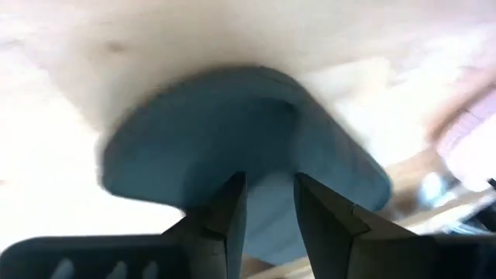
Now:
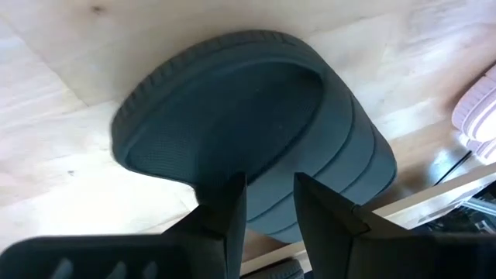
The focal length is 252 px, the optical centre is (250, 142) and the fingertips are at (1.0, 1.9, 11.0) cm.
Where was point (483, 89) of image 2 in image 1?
[464, 122]
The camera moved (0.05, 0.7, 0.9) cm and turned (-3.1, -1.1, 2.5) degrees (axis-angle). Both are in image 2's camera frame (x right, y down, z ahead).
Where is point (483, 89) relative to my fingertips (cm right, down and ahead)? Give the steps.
Match in image 1: (464, 122)
Lens distortion: small, but the parallax is too slight for a reliable depth
Estimated depth ≈ 19.7 cm
Right of the camera ≈ 18.6 cm
Down from the camera ≈ -4.2 cm
Offset = (right, down, depth) − fingertips = (18.6, -4.2, 19.7) − (1.0, 1.9, 11.0) = (17.6, -6.1, 8.7) cm
Between the fingers? no
